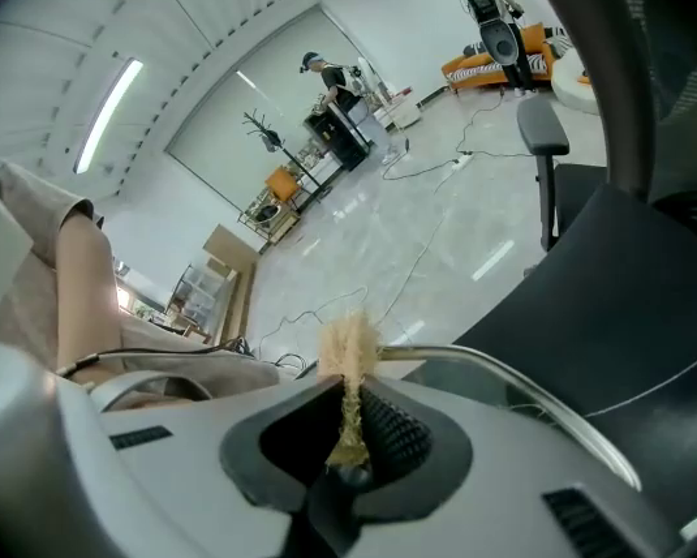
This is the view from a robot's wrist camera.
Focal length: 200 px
Q1. Compute the depth of the point at (x=401, y=194) in camera coordinates.
A1. 1.732 metres

Q2. In this picture, how far from the camera is the point at (x=365, y=408)?
A2. 0.096 metres

Q3. Is the point at (x=450, y=271) or is the point at (x=440, y=404) the farther one from the camera?
A3. the point at (x=450, y=271)

Q4. Work out how far the point at (x=198, y=267) is from the camera's viewpoint.
A4. 3.383 metres

Q5. For this photo, is the point at (x=227, y=290) or the point at (x=442, y=304) closer to the camera?
A5. the point at (x=442, y=304)

Q6. Any idea how far the point at (x=198, y=267) is from the point at (x=442, y=304)?
A6. 4.231 metres

